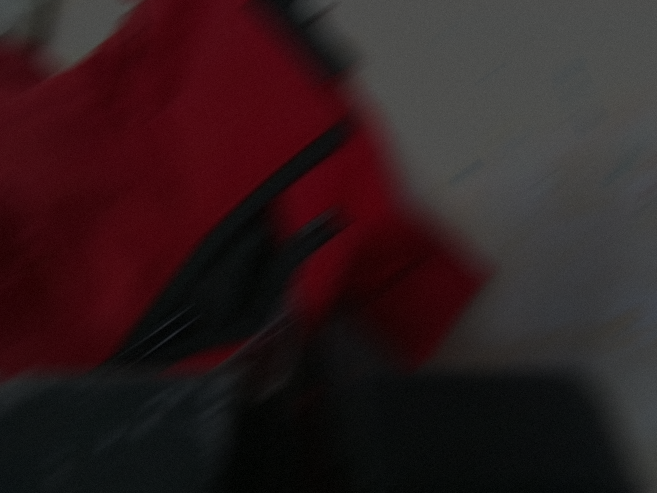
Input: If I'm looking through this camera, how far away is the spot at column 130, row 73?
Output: Along the camera's viewing axis, the spot at column 130, row 73 is 22.5cm out.
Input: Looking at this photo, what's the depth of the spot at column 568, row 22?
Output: The distance between the lens and the spot at column 568, row 22 is 12.6cm.
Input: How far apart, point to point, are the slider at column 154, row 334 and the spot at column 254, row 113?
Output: distance from the slider at column 154, row 334 to the spot at column 254, row 113 is roughly 10.9cm
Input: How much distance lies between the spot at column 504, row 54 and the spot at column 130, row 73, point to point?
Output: The estimated distance from the spot at column 130, row 73 to the spot at column 504, row 54 is 19.6cm.
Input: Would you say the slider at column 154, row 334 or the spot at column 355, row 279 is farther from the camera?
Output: Between the spot at column 355, row 279 and the slider at column 154, row 334, the one that lies farther from the camera is the slider at column 154, row 334.
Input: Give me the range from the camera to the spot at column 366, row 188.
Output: The spot at column 366, row 188 has a depth from the camera of 15.4cm.
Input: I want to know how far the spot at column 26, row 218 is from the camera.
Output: The spot at column 26, row 218 lies at roughly 23.1cm from the camera.
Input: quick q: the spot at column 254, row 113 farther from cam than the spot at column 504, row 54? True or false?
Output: True
